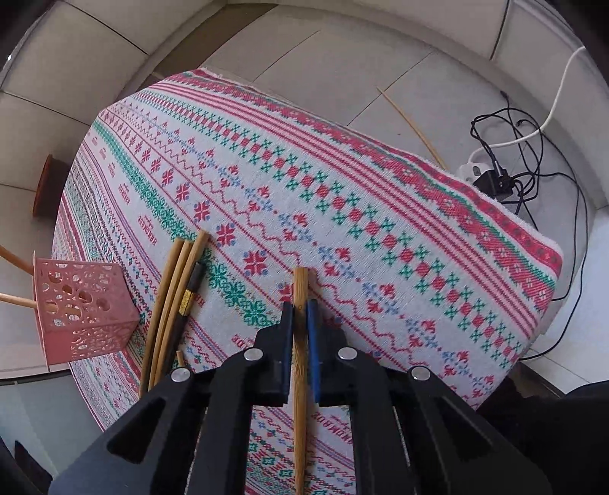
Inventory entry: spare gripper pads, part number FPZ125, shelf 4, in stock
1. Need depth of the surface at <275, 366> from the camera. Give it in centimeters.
7.7
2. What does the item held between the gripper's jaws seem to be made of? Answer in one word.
Wood
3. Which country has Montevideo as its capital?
Uruguay
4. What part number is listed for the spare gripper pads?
The part number listed is FPZ125.
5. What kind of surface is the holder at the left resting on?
It is resting on a white cloth with red, green and blue patterns.
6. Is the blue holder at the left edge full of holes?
It has holes, but it's pink, not blue.
